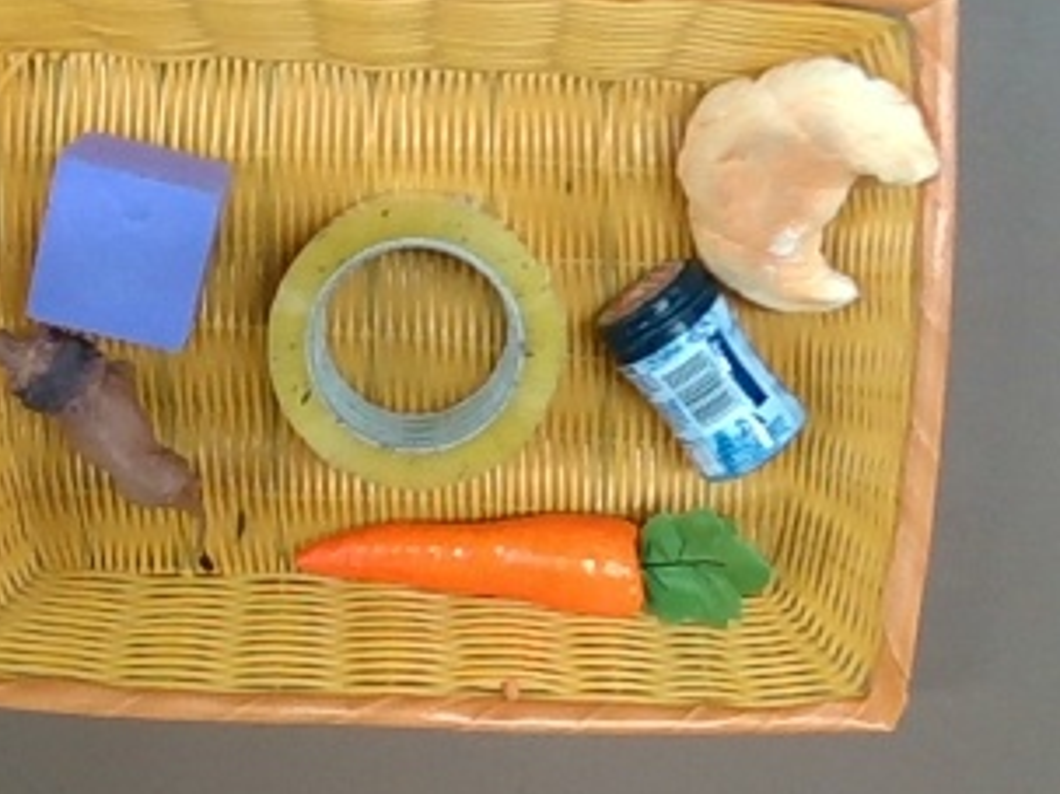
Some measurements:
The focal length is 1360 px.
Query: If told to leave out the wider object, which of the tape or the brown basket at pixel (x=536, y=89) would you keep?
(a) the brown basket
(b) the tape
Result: b
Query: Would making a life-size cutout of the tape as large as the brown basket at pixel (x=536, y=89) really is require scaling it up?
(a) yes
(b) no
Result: a
